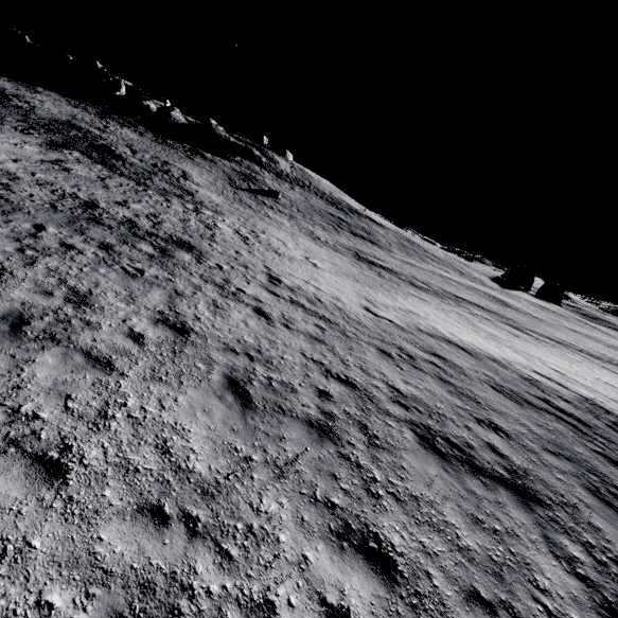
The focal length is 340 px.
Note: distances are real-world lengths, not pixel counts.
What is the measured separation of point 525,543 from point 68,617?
20.3 ft

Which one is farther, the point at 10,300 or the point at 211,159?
the point at 211,159

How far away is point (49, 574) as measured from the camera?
117 inches

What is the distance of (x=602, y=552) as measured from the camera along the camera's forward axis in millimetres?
5895

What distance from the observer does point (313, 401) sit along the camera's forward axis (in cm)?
696

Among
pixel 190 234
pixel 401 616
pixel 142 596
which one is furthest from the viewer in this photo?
pixel 190 234

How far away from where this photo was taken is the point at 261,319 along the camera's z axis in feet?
33.0

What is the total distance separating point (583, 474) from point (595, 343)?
3611 centimetres

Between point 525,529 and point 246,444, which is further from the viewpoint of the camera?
point 525,529

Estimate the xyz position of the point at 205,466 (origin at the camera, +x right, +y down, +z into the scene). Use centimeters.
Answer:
(-142, 215, 460)

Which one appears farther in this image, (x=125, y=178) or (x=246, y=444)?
(x=125, y=178)

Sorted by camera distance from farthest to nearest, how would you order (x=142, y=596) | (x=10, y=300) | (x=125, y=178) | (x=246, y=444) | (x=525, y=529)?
(x=125, y=178) → (x=10, y=300) → (x=525, y=529) → (x=246, y=444) → (x=142, y=596)

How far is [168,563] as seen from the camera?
3.38 metres

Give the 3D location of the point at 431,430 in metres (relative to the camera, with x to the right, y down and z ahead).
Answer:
(2.72, 2.70, 7.52)

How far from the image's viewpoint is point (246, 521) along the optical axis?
13.5 feet

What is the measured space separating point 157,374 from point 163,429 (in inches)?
54.0

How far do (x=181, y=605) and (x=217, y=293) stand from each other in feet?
28.4

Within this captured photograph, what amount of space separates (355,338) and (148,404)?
729 centimetres

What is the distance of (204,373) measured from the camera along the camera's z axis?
6546mm

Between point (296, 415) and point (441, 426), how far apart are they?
3.67 metres

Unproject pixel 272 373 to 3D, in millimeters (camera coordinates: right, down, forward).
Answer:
(-788, 1414, 7391)

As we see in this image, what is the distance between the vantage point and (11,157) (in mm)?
19805

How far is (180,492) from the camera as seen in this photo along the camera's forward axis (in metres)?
4.13
